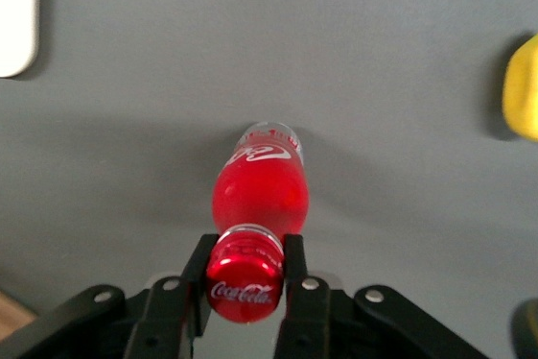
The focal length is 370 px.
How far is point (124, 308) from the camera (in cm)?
10.6
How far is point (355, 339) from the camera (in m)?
0.097
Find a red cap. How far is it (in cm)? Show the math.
Location: (246, 260)
Edge pixels: (245, 225), (245, 323)
Span in pixels = 323 − 225 = 98 px
Real span ≈ 3.1 cm
Depth = focal length × real span / span in pixels = 370 × 3.1 / 98 = 11.7 cm
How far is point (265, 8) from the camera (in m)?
0.308
